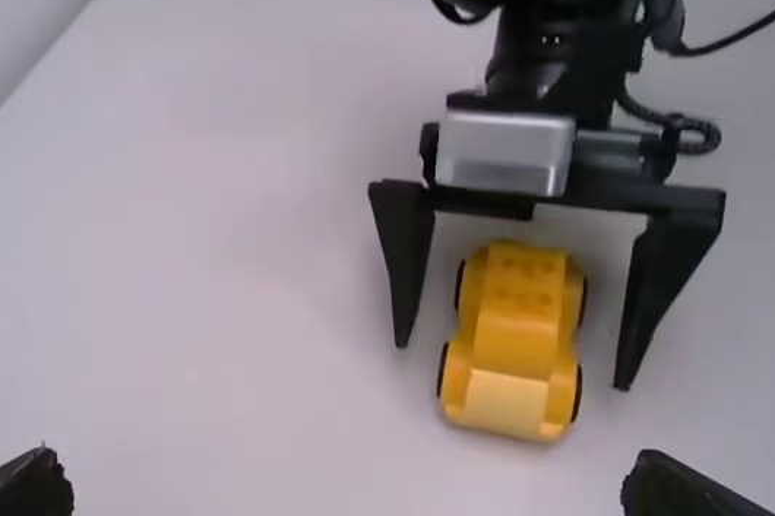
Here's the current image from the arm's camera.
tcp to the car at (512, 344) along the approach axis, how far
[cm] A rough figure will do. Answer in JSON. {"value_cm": 13}
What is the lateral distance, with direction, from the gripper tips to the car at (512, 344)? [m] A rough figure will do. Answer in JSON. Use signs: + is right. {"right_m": 0.07}
